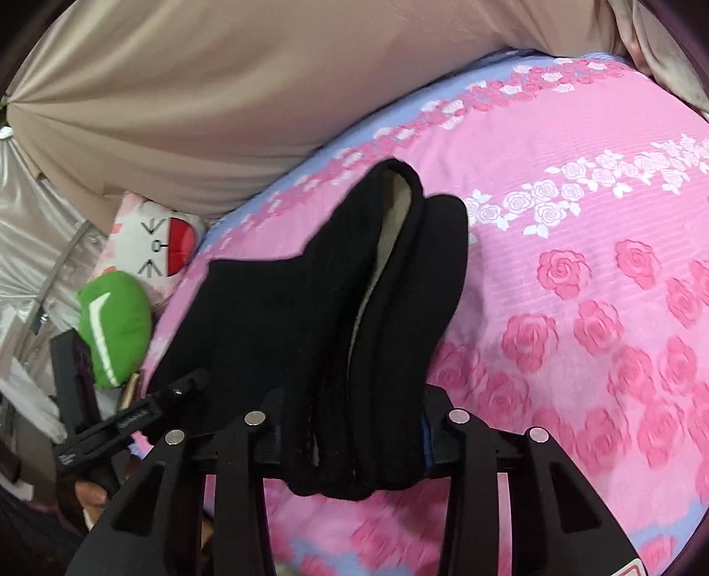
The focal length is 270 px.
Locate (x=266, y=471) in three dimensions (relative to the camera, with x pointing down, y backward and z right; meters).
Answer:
(0.050, -0.065, -0.026)

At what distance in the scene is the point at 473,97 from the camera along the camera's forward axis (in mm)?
308

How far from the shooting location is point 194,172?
55.3 cm

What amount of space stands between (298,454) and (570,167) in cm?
26.4

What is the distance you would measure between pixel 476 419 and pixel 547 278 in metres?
0.11

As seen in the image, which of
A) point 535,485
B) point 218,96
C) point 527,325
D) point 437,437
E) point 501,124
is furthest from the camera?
point 218,96

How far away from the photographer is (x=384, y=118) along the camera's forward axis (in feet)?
1.44

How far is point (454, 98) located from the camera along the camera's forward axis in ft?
1.10

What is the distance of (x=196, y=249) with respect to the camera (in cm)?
78.9

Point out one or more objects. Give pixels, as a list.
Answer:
- green plush (115, 328)
- black pants (346, 288)

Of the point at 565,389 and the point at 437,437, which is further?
the point at 565,389

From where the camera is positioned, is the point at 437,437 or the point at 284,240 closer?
the point at 437,437

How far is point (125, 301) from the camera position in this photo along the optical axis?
0.56 m

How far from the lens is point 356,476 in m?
0.07

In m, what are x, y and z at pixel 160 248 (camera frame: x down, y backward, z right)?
(-0.155, -0.672, -0.603)

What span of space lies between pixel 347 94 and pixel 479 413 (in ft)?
1.67

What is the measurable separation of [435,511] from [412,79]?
1.893ft

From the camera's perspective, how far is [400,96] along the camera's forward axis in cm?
42.2
